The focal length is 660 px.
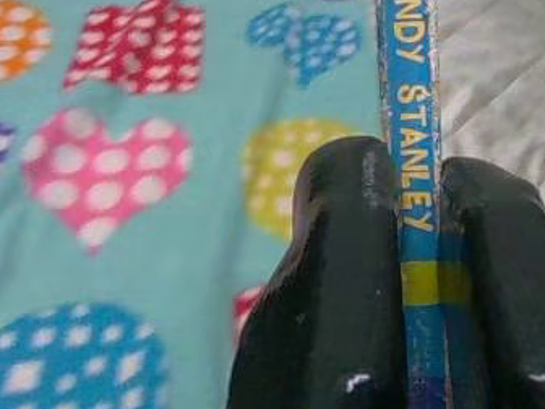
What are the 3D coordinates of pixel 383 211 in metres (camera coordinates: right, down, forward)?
(0.013, 0.001, 0.079)

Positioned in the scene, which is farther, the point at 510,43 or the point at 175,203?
the point at 510,43

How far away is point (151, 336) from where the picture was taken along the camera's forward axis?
46.2cm

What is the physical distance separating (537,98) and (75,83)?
1.525ft

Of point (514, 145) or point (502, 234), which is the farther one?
point (514, 145)

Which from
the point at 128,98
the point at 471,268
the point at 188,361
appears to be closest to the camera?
the point at 471,268

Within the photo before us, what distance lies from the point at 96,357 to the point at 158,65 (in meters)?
0.302

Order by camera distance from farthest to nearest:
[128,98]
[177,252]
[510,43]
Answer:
1. [510,43]
2. [128,98]
3. [177,252]

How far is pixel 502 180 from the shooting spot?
0.274 ft

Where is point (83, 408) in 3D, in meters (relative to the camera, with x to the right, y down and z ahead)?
(-0.111, 0.121, 0.431)

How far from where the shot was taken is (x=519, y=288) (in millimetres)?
65

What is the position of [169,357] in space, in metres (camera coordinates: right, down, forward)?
(-0.064, 0.098, 0.451)

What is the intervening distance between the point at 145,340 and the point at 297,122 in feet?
0.802

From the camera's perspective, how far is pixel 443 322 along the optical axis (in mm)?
86

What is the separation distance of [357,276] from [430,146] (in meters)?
0.034

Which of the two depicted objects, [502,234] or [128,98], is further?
[128,98]

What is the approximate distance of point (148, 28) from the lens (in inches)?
26.76

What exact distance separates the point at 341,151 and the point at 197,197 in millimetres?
454

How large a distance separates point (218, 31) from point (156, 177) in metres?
0.211

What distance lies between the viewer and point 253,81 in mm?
639

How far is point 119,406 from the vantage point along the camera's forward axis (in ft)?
1.415

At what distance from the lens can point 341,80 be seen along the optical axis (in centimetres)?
65.6

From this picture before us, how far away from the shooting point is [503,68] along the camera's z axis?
0.699 metres
